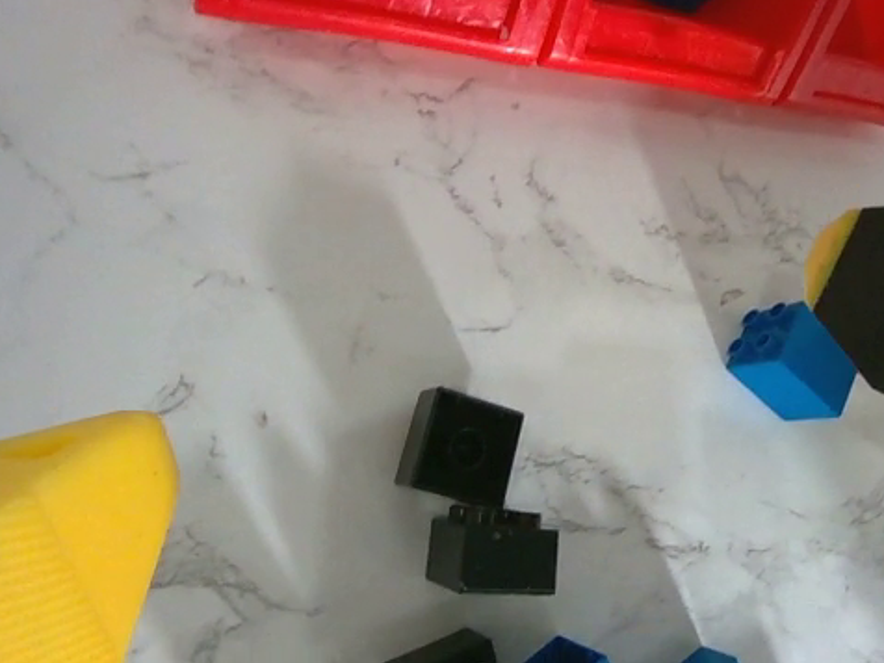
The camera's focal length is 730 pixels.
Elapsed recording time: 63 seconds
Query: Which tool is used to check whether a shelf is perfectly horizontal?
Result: A spirit level
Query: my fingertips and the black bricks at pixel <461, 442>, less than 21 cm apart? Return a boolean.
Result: True
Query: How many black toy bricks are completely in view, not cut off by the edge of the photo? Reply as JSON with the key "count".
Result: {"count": 2}
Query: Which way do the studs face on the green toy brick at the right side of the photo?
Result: The toy brick at the right is blue, not green, and its studs face toward the upper left.
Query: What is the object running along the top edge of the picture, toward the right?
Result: It is part of a red plastic container, such as a tray or bin.
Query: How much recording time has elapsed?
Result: 63 seconds
